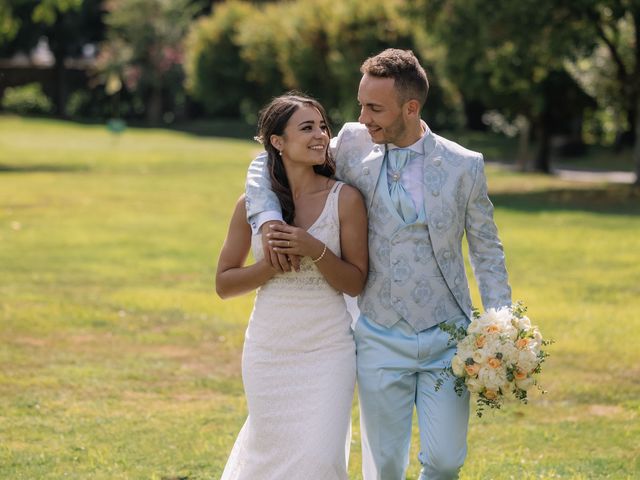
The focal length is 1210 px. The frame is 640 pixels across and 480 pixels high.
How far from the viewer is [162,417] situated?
788cm

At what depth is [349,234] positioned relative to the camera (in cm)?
500

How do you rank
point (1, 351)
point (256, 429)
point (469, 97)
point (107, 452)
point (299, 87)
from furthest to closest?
point (299, 87) > point (469, 97) > point (1, 351) > point (107, 452) > point (256, 429)

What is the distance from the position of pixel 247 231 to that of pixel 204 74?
4855 cm

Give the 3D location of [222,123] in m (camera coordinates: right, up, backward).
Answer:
(-4.75, 5.68, -58.72)

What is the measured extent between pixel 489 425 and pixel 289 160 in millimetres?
3356

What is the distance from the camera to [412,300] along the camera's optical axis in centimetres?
498

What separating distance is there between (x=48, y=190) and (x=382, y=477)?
2028cm

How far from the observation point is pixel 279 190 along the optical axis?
5090mm

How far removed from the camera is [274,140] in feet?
16.7

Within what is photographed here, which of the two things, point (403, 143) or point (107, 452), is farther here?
point (107, 452)

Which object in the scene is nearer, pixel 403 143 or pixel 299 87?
pixel 403 143

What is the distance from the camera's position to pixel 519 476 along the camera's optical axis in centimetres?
662

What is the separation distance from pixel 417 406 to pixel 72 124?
50.8 m

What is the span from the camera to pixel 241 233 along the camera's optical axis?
5.10 meters

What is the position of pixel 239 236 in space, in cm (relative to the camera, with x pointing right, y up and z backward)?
(-34, 1, -510)

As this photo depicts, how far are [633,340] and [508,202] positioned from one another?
12097mm

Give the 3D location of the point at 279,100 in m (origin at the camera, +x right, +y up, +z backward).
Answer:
(-0.17, 0.59, -5.11)

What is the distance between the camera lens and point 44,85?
63094 mm

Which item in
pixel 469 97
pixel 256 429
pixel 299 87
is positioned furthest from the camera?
pixel 299 87

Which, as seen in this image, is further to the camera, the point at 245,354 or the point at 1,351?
the point at 1,351

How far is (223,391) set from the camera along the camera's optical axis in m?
8.66

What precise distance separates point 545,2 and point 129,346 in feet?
44.1
